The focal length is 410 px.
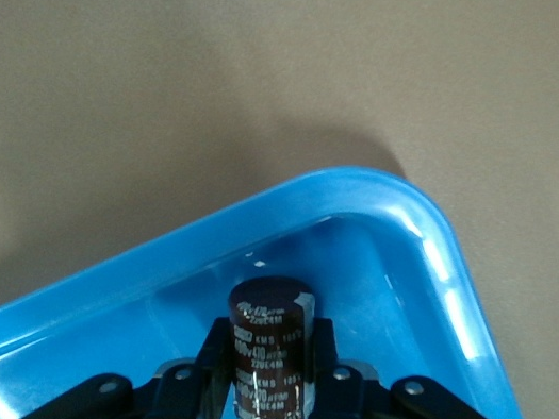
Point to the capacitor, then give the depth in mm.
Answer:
(268,354), 134 mm

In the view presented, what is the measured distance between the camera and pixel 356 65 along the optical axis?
0.138m

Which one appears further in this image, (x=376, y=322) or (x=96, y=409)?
(x=376, y=322)

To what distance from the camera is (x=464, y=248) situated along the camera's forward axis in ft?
0.507

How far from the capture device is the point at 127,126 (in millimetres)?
149

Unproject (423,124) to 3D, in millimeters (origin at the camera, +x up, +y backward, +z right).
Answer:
(30, -143, 51)

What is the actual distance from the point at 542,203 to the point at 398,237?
0.065m

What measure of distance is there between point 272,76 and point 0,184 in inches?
4.33

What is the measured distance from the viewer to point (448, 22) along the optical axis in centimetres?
13.3

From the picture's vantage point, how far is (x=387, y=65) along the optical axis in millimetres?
138

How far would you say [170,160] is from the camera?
0.498 ft

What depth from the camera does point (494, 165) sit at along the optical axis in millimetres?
145

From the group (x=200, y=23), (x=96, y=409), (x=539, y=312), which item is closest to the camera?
(x=96, y=409)

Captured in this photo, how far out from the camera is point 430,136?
5.65 inches

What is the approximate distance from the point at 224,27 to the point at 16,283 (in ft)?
0.426

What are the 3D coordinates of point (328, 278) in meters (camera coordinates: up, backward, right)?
(-0.026, -0.159, 0.019)

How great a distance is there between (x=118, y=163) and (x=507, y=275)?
15.4 cm
